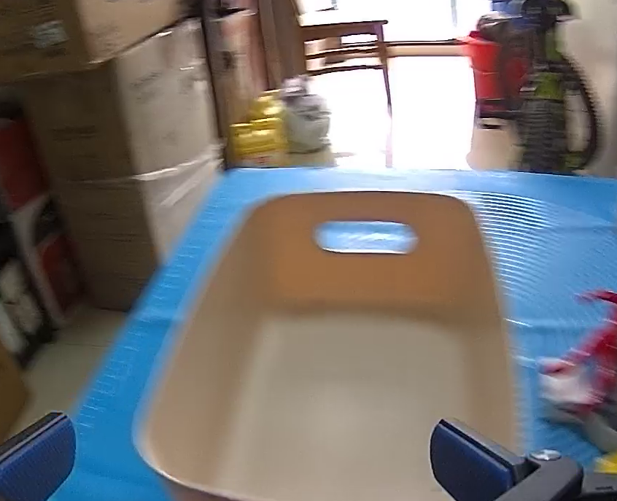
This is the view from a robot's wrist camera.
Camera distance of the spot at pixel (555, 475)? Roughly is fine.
Approximately 0.08 m.
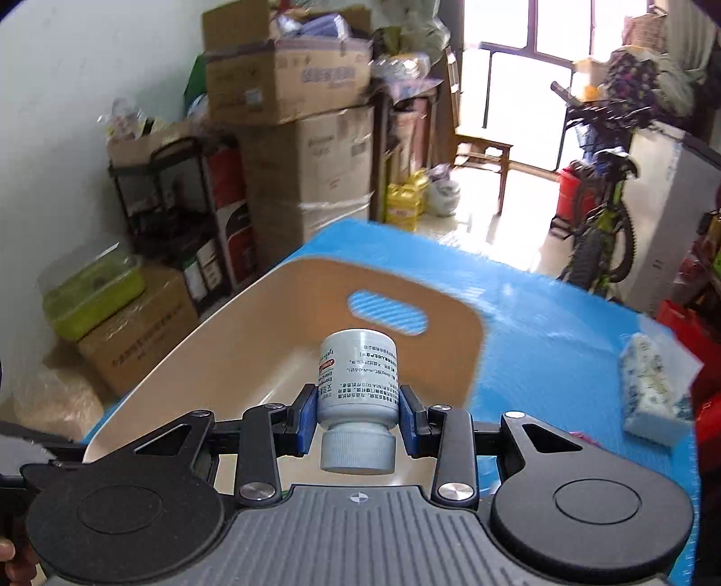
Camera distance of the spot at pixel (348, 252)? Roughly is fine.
Approximately 0.57 m.
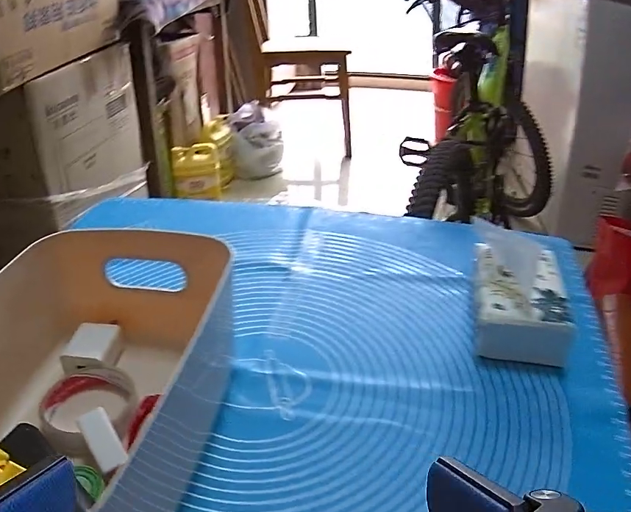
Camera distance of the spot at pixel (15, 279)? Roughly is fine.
Approximately 0.44 m.
